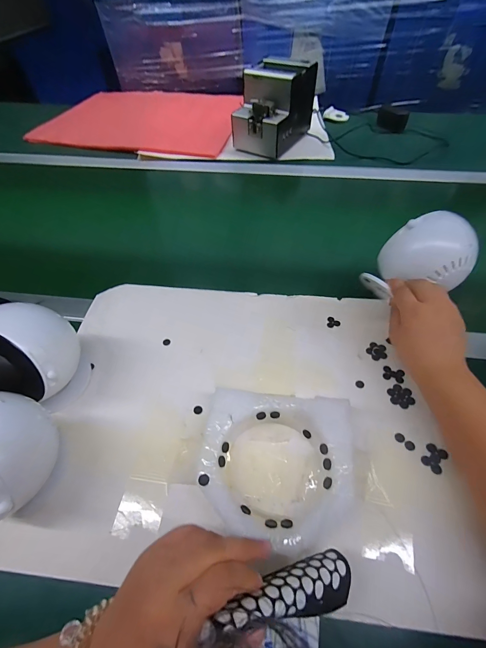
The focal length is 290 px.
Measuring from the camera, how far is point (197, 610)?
170 millimetres

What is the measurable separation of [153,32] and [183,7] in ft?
0.362

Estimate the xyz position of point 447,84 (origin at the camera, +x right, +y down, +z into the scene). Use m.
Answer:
(0.621, -0.729, 0.894)

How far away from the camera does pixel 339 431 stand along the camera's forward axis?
0.295 metres

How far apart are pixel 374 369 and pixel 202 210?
3.499 ft

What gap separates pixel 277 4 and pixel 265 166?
0.496m

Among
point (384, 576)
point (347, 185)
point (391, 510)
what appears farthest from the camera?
point (347, 185)

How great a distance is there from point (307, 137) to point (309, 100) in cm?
7.8

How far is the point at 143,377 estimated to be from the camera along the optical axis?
37.7 cm

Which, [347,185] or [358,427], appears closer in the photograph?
[358,427]

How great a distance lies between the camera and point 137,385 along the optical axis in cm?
37.0

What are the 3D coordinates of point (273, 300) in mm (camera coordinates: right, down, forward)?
(45, -35, 439)

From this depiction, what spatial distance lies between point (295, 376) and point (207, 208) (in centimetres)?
104.5

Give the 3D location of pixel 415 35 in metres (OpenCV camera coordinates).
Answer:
(0.483, -0.808, 0.823)

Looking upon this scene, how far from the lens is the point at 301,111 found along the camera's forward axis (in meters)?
0.722

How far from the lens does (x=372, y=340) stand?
1.312 ft

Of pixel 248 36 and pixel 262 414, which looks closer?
pixel 262 414

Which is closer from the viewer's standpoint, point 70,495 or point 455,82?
point 70,495

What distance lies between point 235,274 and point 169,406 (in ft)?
3.535

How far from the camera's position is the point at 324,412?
0.308 meters

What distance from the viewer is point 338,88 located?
923 millimetres

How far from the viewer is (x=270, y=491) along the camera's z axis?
0.298 m

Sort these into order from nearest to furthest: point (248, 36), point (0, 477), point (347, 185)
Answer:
point (0, 477) → point (248, 36) → point (347, 185)
